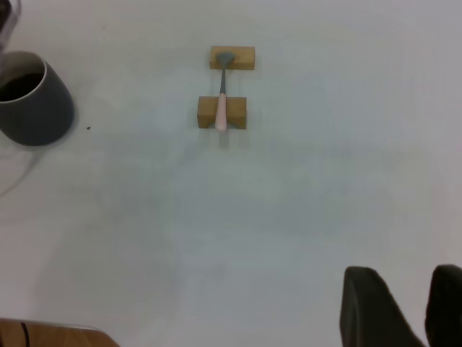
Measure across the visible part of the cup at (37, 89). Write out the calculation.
Physical size ≈ 10.7 cm
Edge pixels: (37, 55), (37, 145)
Size in pixels = 145 − 55 = 90 px
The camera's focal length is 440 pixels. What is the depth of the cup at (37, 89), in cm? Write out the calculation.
Depth = focal length × physical size ÷ size in pixels = 440 × 10.7 ÷ 90 = 52.3 cm
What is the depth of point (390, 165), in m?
0.525
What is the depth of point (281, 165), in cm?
52.9
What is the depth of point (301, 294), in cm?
45.6
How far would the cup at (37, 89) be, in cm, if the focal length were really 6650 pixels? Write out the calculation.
Depth = focal length × physical size ÷ size in pixels = 6650 × 10.7 ÷ 90 = 790.6 cm
